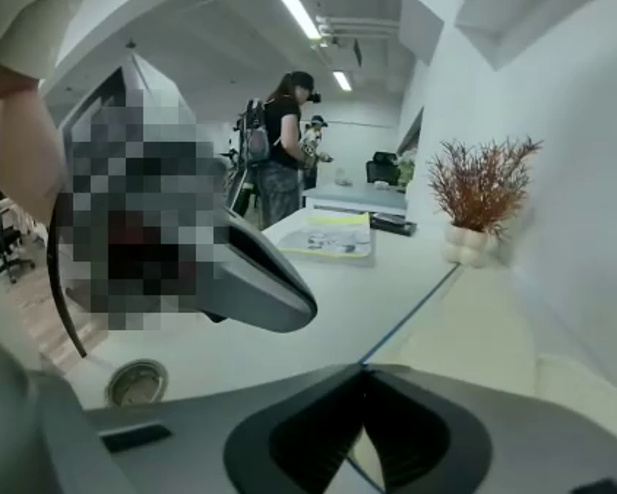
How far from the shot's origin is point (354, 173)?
5.070 m

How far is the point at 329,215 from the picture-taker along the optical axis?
0.662 metres

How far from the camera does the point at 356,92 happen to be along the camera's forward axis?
14.750 ft

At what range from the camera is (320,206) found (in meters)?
1.297

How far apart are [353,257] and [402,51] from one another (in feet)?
12.869

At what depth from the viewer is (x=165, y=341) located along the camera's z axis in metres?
0.233

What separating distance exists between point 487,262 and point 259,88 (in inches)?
225.22

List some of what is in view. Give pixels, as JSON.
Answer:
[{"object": "round grommet", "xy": [136, 383]}]

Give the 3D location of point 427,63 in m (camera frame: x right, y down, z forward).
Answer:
(0.491, -0.864, 0.756)

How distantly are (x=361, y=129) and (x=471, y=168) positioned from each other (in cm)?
521.0

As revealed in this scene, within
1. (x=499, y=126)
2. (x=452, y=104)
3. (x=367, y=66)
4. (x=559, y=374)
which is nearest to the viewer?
(x=559, y=374)

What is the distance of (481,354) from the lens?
175 millimetres

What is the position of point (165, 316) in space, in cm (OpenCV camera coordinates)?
(-19.1, 8.7, 27.4)

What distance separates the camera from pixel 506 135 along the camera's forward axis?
406 mm

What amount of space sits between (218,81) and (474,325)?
6306 mm

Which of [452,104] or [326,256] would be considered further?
[452,104]

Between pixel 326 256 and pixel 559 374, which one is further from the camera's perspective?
pixel 326 256

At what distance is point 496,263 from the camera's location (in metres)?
0.388
